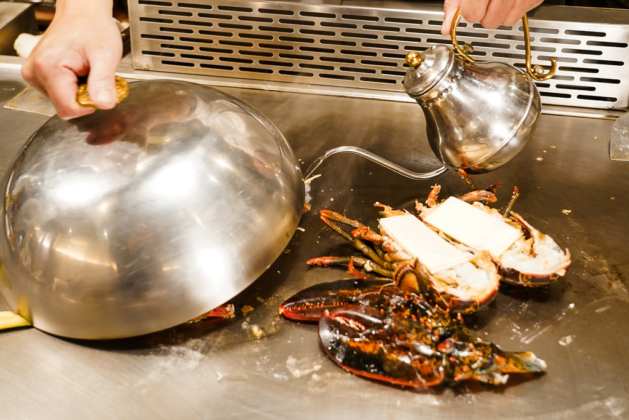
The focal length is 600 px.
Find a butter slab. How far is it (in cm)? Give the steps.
Location: (473, 226)
Opposite edges: (433, 211), (515, 241)
Size in pixels = sqrt((515 - 433)^2 + (241 - 211)^2) = 87 px
Actual size ≈ 8.7 cm
Depth = focal length * actual size / size in pixels = 600 * 8.7 / 87 = 60.0 cm
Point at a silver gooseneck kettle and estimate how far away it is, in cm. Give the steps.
Location: (467, 109)
Opposite edges: (304, 175), (555, 69)
Size in pixels = sqrt((555 - 304)^2 + (175 - 69)^2) = 272 px
Actual size ≈ 26.9 cm
Depth = focal length * actual size / size in pixels = 600 * 26.9 / 272 = 59.3 cm
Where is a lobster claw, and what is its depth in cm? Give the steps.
Location: (375, 347)
Opposite edges: (320, 320), (441, 380)
Size in pixels = sqrt((441 - 320)^2 + (380 - 320)^2) = 135 px
Actual size ≈ 11.5 cm
Depth = focal length * actual size / size in pixels = 600 * 11.5 / 135 = 51.1 cm
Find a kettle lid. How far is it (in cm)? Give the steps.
Location: (428, 71)
Opposite edges: (408, 93), (448, 48)
Size in pixels = sqrt((448 - 408)^2 + (93 - 48)^2) = 60 px
Actual size ≈ 5.9 cm
Depth = focal length * actual size / size in pixels = 600 * 5.9 / 60 = 59.0 cm
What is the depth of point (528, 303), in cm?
56.2
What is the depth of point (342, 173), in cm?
72.5
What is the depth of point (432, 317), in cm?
52.5
